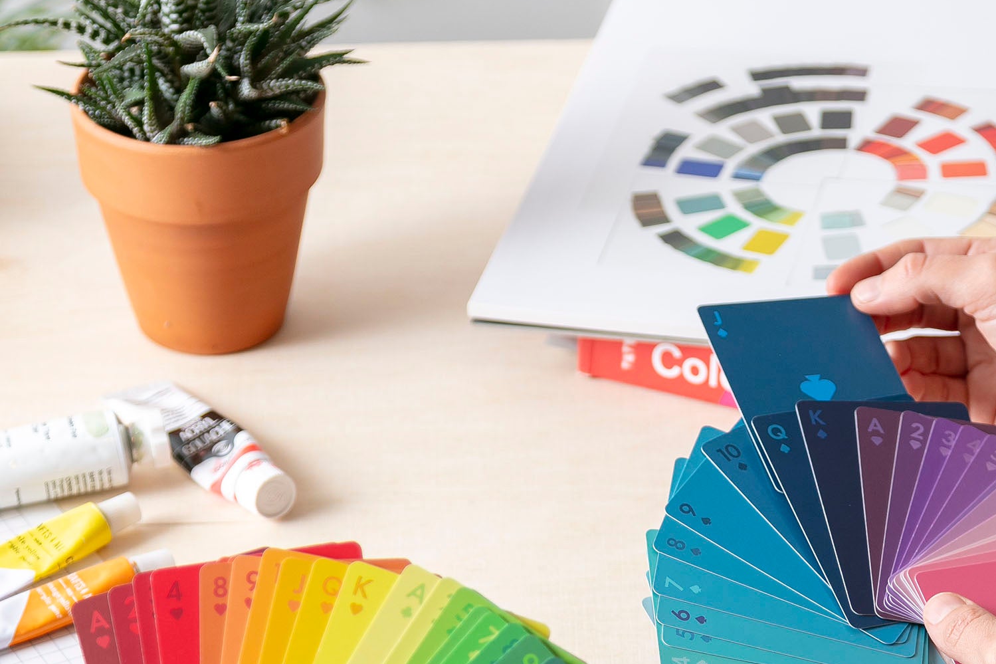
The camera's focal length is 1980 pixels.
Q: Can you estimate how wide the navy blue playing card at pixel (798, 353) actually is?
A: approximately 2.7 inches
Q: the terracotta flower pot at pixel (203, 227) how wide
A: approximately 4.6 inches
Q: camera to the navy blue playing card at pixel (798, 353) distance pls
A: approximately 29.5 inches
Q: Estimate, in the real 3D scene, the distance from the terracotta flower pot at pixel (203, 227) to the navy blue playing card at pixel (798, 353).
A: approximately 9.4 inches
